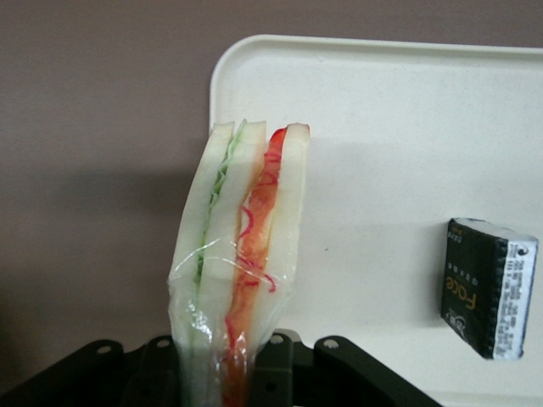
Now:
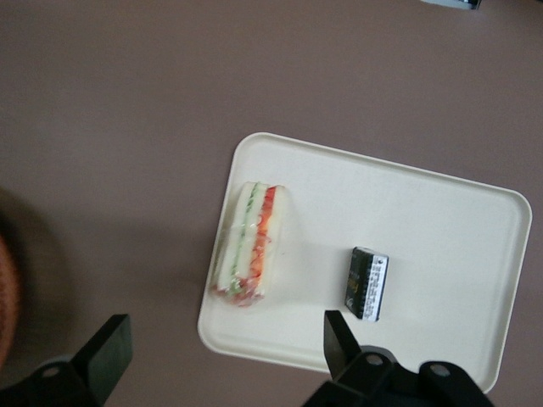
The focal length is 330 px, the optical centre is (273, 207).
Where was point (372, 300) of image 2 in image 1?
[510, 324]
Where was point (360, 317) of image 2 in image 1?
[488, 355]
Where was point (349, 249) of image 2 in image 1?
[440, 225]
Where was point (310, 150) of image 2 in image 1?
[350, 55]
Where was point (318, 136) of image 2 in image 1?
[361, 26]
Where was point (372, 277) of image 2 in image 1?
[508, 283]
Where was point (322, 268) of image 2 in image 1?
[397, 262]
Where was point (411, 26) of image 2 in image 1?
out of view
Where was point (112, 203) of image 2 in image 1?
[32, 211]
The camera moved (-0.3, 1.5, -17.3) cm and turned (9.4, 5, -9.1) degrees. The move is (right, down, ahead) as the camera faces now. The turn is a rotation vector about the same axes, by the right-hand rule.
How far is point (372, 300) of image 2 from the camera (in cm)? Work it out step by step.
Match in image 1: (510, 324)
Lens distortion: small
Without the rotation = (510, 324) rotated by (-9.4, -5, 9.1) degrees = (460, 416)
Shift in y = 416 − 300 = 116 px
Pixels from centre = 416 − 207 = 209 px
Depth = (focal length × move down − pixels from centre × move ahead) / shift = (330 × 1.5 − 209 × (-17.3)) / 116 = (495 − (-3615.7)) / 116 = 4110.7 / 116 = 35.4 cm
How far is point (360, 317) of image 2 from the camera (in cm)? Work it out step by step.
Match in image 1: (488, 355)
Lens distortion: small
Without the rotation = (488, 355) rotated by (-9.4, -5, 9.1) degrees = (437, 449)
Shift in y = 449 − 317 = 132 px
Pixels from centre = 449 − 207 = 242 px
Depth = (focal length × move down − pixels from centre × move ahead) / shift = (330 × 1.5 − 242 × (-17.3)) / 132 = (495 − (-4186.6)) / 132 = 4681.6 / 132 = 35.5 cm
